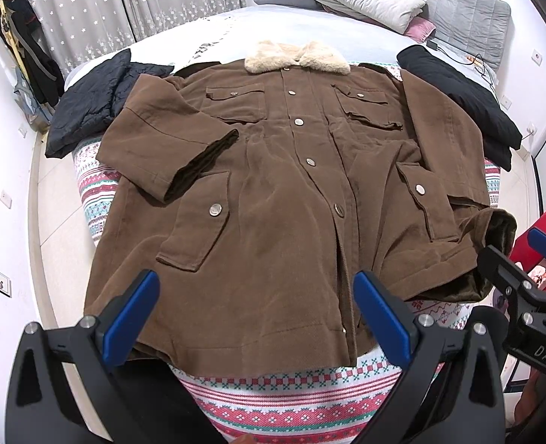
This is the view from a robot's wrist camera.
Input: Find the depth of the brown coat seen at (271, 204). (in millimetres)
Output: About 241 millimetres
Input: The spot at (217, 134) is how far from the camera (millimetres)?
Output: About 297 millimetres
Input: the depth at the spot at (275, 84) (millimetres)?
Output: About 373 millimetres
Input: Say whether the spot at (385, 298) is located less than 140 millimetres from the camera that shot this. Return a boolean.
Output: True
Input: What depth would a depth sensor at the camera report for the spot at (266, 57) (millimetres)?
Output: About 413 millimetres
